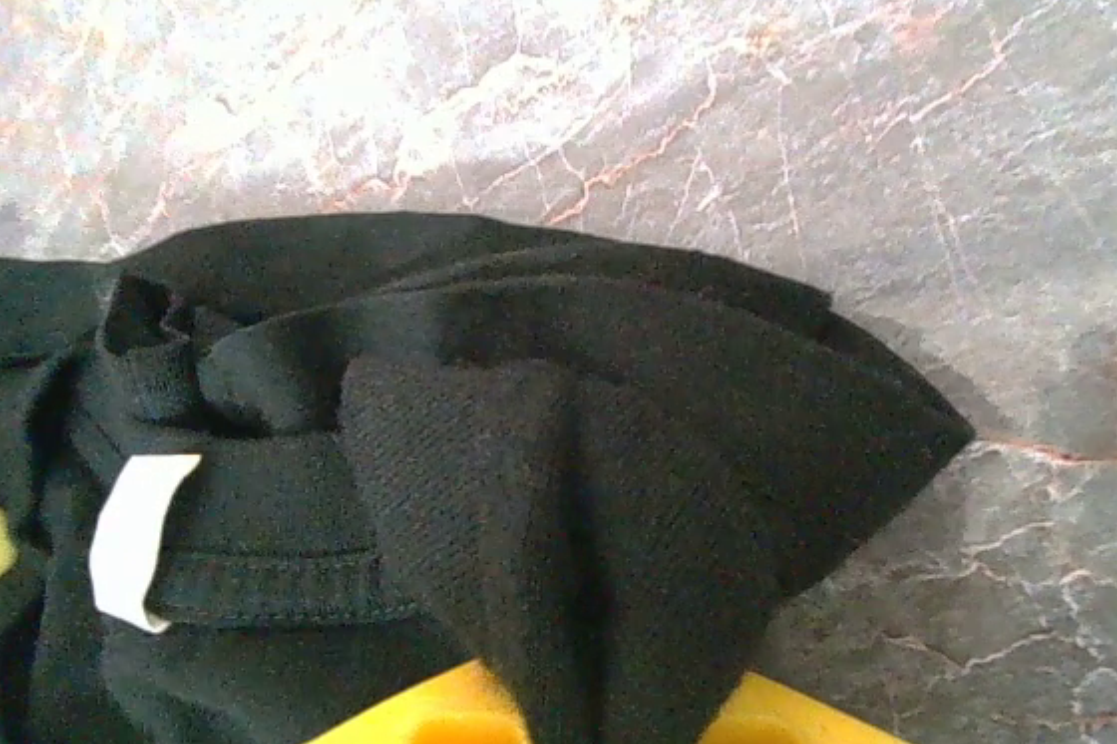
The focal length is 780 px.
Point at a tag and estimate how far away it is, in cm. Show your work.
Position in the image: (130, 519)
Edges: (123, 621), (154, 455)
Size in the image = sqrt((154 - 123)**2 + (621 - 455)**2) = 169 px
Actual size ~ 2.8 cm
Distance from the camera = focal length * actual size / size in the image = 780 * 2.8 / 169 = 12.9 cm
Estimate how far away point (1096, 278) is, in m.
0.088
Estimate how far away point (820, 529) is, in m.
0.084
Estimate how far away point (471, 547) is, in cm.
6.8
